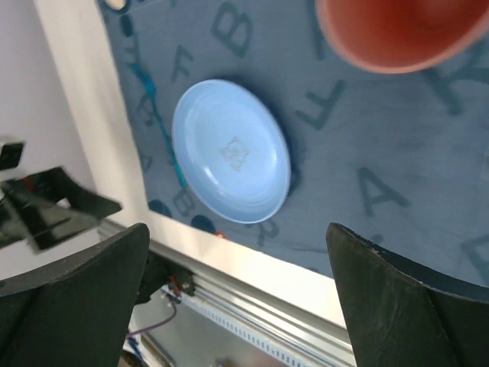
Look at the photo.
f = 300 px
With respect to the gripper tips, the lateral displacement of the peach-coloured cup is 3.8 in right.
The forward distance from the fingertips along the approach axis to the peach-coloured cup is 4.9 in.
